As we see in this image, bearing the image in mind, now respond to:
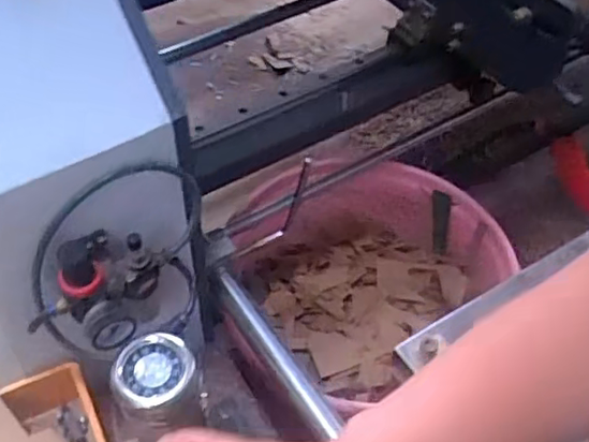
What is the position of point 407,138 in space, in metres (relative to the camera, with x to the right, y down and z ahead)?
(0.169, -0.123, 1.032)

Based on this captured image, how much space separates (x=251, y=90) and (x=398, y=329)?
1.180m

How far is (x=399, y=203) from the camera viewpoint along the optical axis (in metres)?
1.099

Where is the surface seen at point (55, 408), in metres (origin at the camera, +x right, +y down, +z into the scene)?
(-0.262, 0.205, 0.735)

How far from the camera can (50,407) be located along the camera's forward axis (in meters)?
0.732

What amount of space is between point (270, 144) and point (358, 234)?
0.248 meters

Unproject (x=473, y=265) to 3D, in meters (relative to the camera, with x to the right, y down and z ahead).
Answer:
(0.267, 0.066, 1.030)

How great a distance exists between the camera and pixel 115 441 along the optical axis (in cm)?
70.4

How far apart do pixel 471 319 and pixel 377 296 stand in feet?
1.704

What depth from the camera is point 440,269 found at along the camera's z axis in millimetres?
1041

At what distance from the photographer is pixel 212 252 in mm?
859

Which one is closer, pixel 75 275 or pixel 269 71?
pixel 75 275

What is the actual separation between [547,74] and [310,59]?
1066 mm

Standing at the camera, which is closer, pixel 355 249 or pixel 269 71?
pixel 355 249

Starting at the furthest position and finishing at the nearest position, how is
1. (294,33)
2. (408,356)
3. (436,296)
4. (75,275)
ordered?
(294,33) → (436,296) → (75,275) → (408,356)

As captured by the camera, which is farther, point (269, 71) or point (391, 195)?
point (269, 71)

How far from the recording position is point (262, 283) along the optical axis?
41.47 inches

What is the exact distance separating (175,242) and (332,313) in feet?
1.355

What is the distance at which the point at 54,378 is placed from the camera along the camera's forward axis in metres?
0.716

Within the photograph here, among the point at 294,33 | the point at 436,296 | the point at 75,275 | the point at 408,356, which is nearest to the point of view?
the point at 408,356

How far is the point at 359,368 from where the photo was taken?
947 millimetres

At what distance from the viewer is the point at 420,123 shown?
39.92 inches

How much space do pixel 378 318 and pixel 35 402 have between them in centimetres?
48.4
